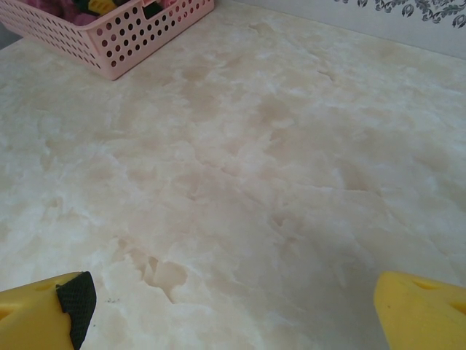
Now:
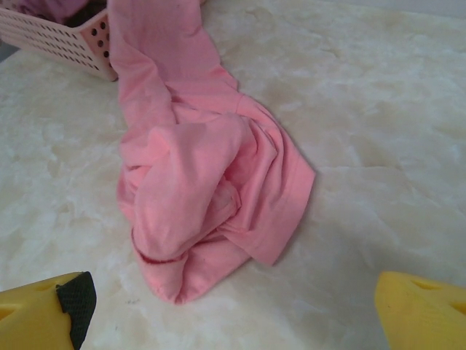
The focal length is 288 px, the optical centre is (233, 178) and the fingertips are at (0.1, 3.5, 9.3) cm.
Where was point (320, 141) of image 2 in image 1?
[308, 161]
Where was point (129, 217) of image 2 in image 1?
[117, 217]
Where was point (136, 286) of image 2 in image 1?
[117, 286]
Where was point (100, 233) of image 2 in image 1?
[86, 231]
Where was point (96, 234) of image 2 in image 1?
[83, 231]
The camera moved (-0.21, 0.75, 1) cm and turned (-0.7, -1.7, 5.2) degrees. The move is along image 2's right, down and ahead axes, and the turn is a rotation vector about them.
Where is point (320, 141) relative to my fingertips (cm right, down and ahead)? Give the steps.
In image 1: (308, 161)
Lens distortion: small
With the camera's turn undone = (308, 161) rotated by (0.7, 1.7, -5.2) degrees = (315, 150)
Shift in y = 150 - 141 = 9 px, too small to triangulate
Depth ~ 28.2 cm
Right of the camera = (x - centre x) * depth / focal length = (320 - 233) * 28.2 / 288 = 8.5 cm
Down from the camera = (y - centre y) * depth / focal length = (141 - 178) * 28.2 / 288 = -3.6 cm
Offset = (right, down, depth) - fingertips = (8.5, -3.6, 28.2) - (0.1, 3.5, 9.3) = (8.4, -7.1, 18.9) cm
Between the fingers? no
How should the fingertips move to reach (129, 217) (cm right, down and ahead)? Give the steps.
In image 1: (117, 217)
Lens distortion: small
With the camera's turn undone = (117, 217) rotated by (0.7, 1.7, -5.2) degrees = (131, 223)
Shift in y = 223 - 217 = 6 px, too small to triangulate
Depth ~ 25.6 cm
Right of the camera = (x - centre x) * depth / focal length = (129 - 233) * 25.6 / 288 = -9.2 cm
Down from the camera = (y - centre y) * depth / focal length = (217 - 178) * 25.6 / 288 = 3.5 cm
Offset = (right, down, depth) - fingertips = (-9.2, 3.5, 25.6) - (0.1, 3.5, 9.3) = (-9.3, 0.0, 16.3) cm
Between the fingers? no
